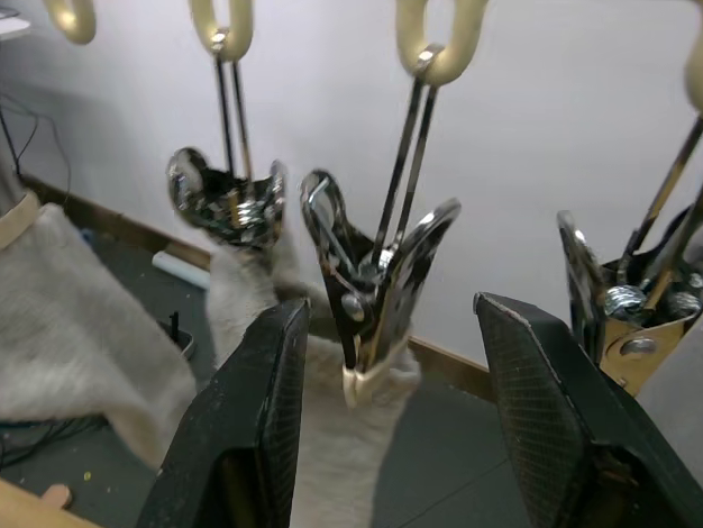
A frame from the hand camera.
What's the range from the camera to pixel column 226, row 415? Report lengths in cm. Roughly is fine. 6 cm.
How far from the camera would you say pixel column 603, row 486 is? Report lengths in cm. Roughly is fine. 6 cm.
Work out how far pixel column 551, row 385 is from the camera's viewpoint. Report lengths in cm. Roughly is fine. 7 cm.
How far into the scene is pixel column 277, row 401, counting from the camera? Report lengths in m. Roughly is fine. 0.07 m.
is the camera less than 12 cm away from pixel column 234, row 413 Yes.
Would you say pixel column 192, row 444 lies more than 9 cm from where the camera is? No.
